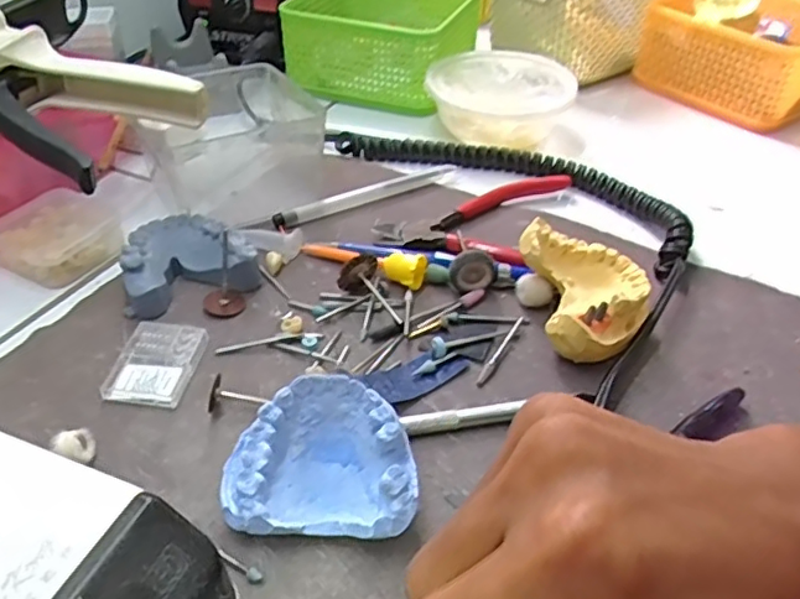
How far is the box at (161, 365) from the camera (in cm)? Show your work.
Endpoints: (101, 398), (206, 330)
True size ≈ 5.7 cm
Size in pixels = sqrt((206 - 101)^2 + (398 - 330)^2) = 125 px
Focal length ≈ 690 px
Distance from the camera = focal length * true size / size in pixels = 690 * 5.7 / 125 = 31.5 cm
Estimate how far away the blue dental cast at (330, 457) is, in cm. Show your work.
Endpoints: (221, 474), (418, 474)
True size ≈ 7.4 cm
Size in pixels = 418 - 221 = 197 px
Distance from the camera = focal length * true size / size in pixels = 690 * 7.4 / 197 = 25.9 cm
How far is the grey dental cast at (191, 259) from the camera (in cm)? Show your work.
Endpoints: (119, 265), (258, 265)
True size ≈ 7.3 cm
Size in pixels = 258 - 119 = 139 px
Distance from the camera = focal length * true size / size in pixels = 690 * 7.3 / 139 = 36.2 cm
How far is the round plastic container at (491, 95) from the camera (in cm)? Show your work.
Endpoints: (424, 83), (575, 99)
True size ≈ 10.9 cm
Size in pixels = sqrt((575 - 424)^2 + (99 - 83)^2) = 152 px
Distance from the camera = focal length * true size / size in pixels = 690 * 10.9 / 152 = 49.5 cm
